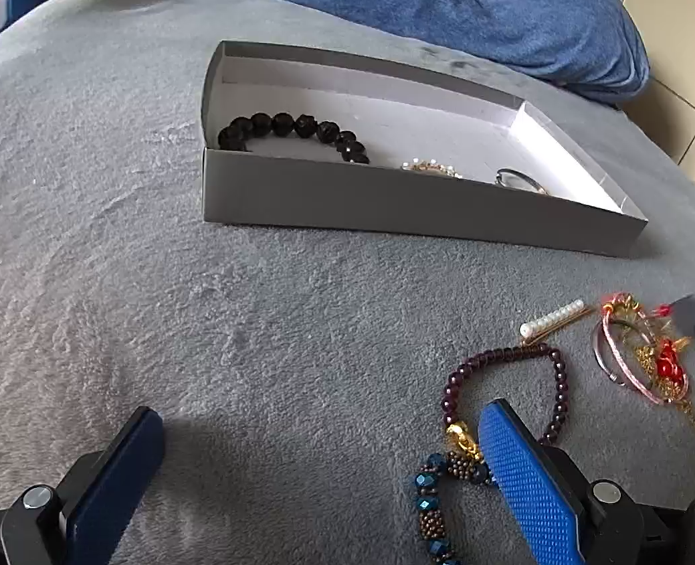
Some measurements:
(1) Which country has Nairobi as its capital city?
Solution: Kenya
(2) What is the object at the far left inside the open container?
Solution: It is a bracelet of black beads.
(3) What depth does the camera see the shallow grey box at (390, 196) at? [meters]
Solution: The range from the camera to the shallow grey box at (390, 196) is 0.176 m.
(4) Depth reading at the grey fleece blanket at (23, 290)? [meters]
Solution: The camera is separated from the grey fleece blanket at (23, 290) by 0.119 m.
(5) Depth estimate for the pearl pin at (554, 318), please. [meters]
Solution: The depth of the pearl pin at (554, 318) is 0.179 m.
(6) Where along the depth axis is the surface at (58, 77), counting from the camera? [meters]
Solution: The distance from the camera to the surface at (58, 77) is 0.239 m.
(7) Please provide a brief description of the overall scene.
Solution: Several pieces of jewellery, including beaded bracelets, are arranged on a soft grey fabric surface, with some inside an open box and others lying outside it. Two gripper fingers with blue pads reach in from the bottom of the view. A blue fabric item lies in the background.
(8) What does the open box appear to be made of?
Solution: Cardboard
